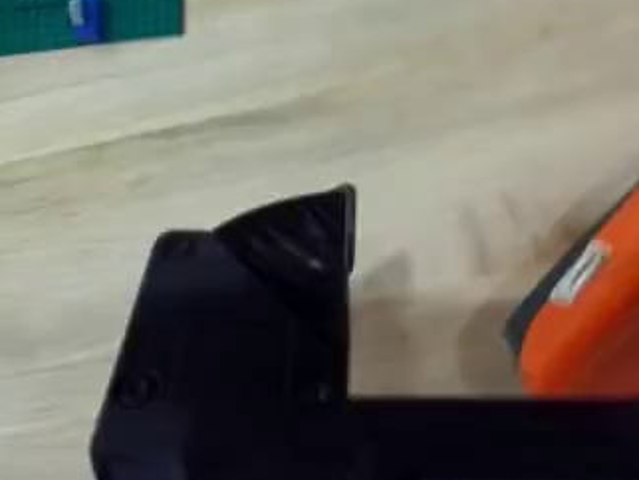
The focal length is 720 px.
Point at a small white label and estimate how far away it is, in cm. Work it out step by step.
Pixel: (594, 254)
Edge pixels: (556, 302), (603, 243)
Size in the image = sqrt((603 - 556)**2 + (302 - 243)**2) = 75 px
True size ~ 4.0 cm
Depth = focal length * true size / size in the image = 720 * 4.0 / 75 = 38.4 cm
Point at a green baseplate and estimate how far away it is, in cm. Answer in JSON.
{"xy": [16, 24], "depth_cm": 52.0}
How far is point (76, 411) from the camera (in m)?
0.438
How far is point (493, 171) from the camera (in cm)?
44.6
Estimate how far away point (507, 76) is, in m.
0.463
